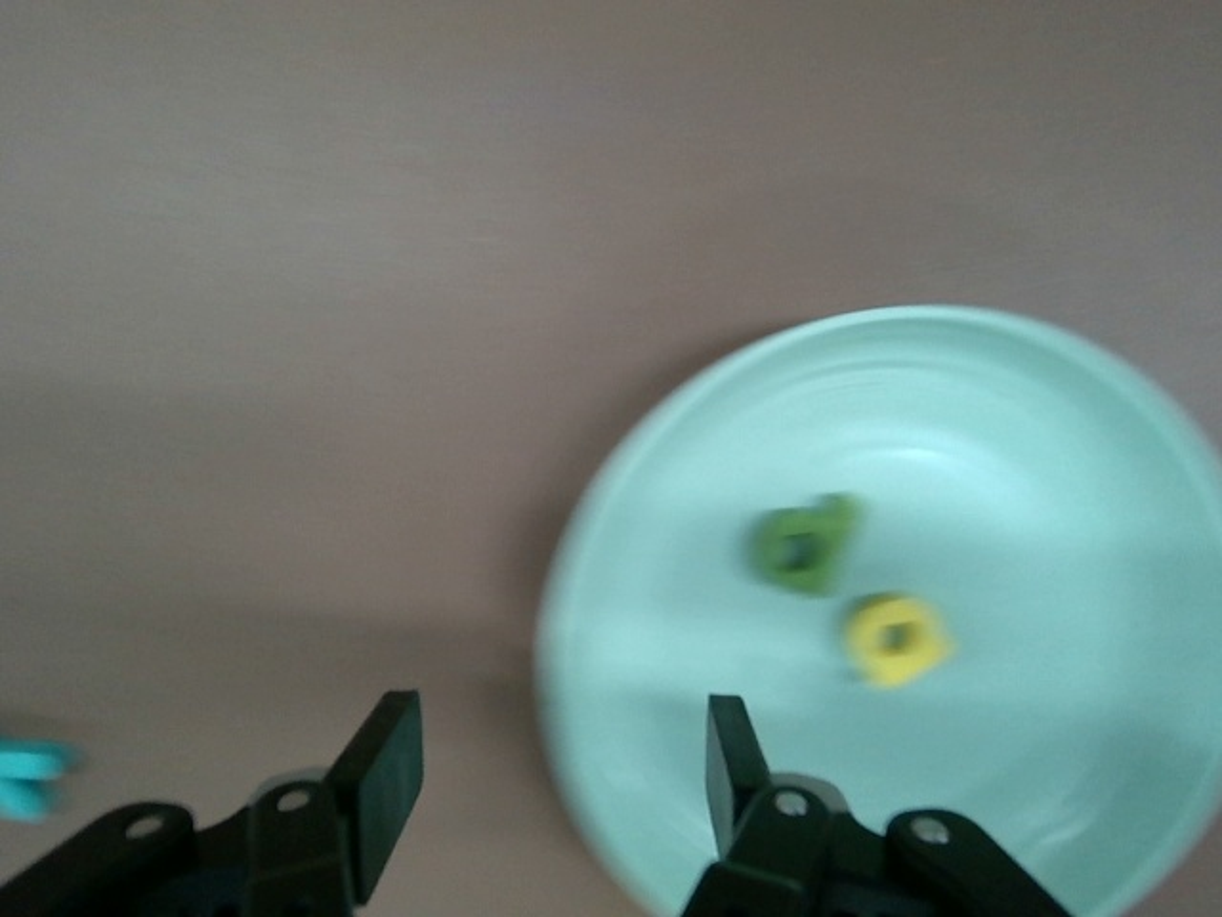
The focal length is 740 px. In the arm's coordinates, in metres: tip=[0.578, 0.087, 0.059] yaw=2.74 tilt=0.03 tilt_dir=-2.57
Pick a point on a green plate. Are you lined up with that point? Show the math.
Green plate: pixel (1037, 488)
Spot straight below the gripper: (573, 654)
Error right in the image ≈ 0.141 m
Error up in the image ≈ 0.045 m
Image right, in the arm's axes = (cos(yaw), sin(yaw)) = (cos(2.74), sin(2.74)) = (-0.920, 0.391)
Image up, in the arm's axes = (-sin(yaw), cos(yaw)) = (-0.391, -0.920)
Move = error right · image right + error up · image up = 0.141 · (-0.920, 0.391) + 0.045 · (-0.391, -0.920) = (-0.147, 0.014) m
New position = tip + move = (0.578, 0.087) + (-0.147, 0.014) = (0.431, 0.101) m
Distance to move = √((-0.147)² + 0.014²) = 0.148 m
Lined up (within 0.02 m)? 0.148 ≥ 0.02, so no
